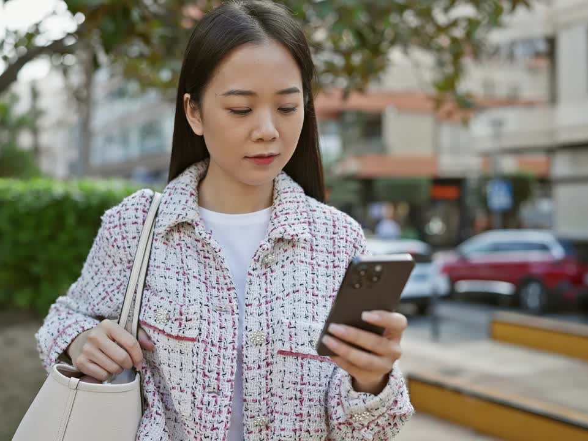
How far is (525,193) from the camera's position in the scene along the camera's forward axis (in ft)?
123

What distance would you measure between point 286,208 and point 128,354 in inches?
20.7

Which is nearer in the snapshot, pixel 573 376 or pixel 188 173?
pixel 188 173

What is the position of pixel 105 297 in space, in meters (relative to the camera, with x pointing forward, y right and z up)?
(1.79, -0.48, -0.20)

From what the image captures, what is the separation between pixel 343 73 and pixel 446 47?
124 cm

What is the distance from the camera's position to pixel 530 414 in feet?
16.9

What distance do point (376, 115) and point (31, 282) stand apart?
2600 cm

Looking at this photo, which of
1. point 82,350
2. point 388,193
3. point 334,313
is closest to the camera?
point 334,313

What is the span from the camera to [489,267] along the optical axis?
16.1 metres

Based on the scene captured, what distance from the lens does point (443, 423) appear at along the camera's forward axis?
5.92m

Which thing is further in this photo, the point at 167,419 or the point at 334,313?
the point at 167,419

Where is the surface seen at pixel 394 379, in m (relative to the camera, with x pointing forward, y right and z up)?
(1.57, 0.22, -0.35)

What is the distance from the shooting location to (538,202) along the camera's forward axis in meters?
41.0

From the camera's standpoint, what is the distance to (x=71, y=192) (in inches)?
326

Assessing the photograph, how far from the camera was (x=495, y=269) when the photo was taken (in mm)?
15913

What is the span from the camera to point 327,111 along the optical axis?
31.8 meters

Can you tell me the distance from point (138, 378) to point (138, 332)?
0.42 ft

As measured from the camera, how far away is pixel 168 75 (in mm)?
8778

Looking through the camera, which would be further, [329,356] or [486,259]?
[486,259]

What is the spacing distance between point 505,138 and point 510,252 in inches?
235

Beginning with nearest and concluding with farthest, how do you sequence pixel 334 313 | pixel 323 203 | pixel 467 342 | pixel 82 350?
pixel 334 313
pixel 82 350
pixel 323 203
pixel 467 342

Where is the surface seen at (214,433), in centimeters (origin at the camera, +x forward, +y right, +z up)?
(163, -18, -49)

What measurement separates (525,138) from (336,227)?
769 inches
